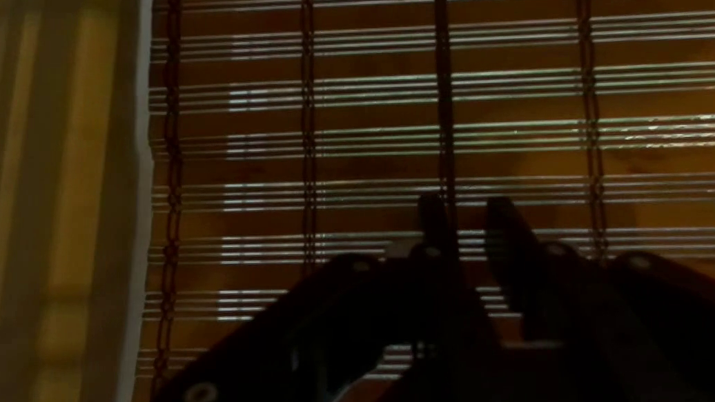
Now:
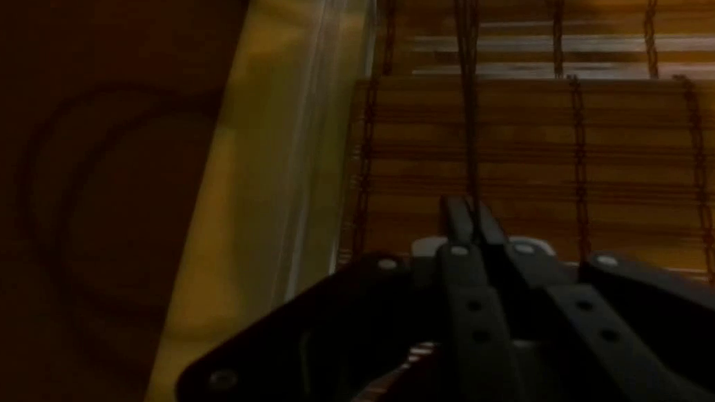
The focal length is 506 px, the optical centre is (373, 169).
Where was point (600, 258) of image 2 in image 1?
on the gripper
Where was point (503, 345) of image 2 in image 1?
on the gripper
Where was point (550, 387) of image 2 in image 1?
on the gripper
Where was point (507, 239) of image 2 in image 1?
on the gripper
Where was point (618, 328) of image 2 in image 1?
on the gripper
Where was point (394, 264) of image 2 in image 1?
on the gripper
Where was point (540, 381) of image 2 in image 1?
on the gripper
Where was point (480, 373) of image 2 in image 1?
on the gripper
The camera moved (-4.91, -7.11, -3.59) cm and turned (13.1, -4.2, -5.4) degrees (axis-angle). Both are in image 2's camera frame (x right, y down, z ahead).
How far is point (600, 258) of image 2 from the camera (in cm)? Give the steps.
Same point in image 1: it moves with the camera, so can't triangulate
Estimated depth: about 12.3 cm
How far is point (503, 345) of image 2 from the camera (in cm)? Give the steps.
Same point in image 1: it moves with the camera, so can't triangulate
Estimated depth: about 8.6 cm
